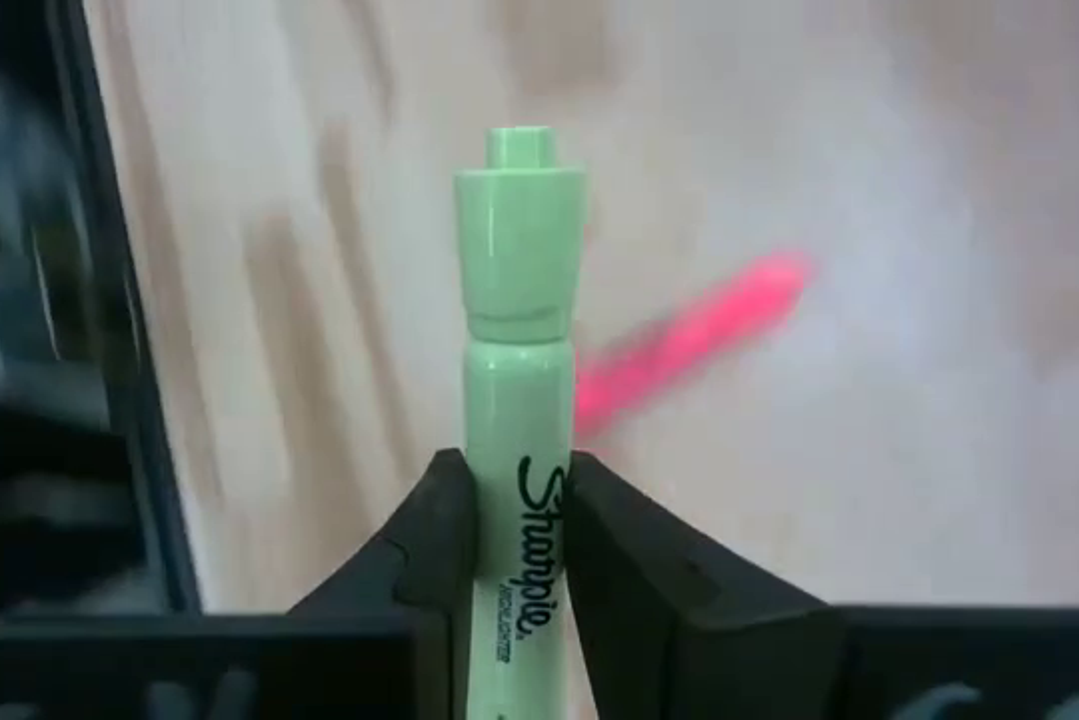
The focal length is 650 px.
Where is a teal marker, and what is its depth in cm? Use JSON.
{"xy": [520, 199], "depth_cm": 8.2}
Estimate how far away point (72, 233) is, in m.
0.292
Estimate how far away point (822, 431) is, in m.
0.213
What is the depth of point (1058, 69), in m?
0.207
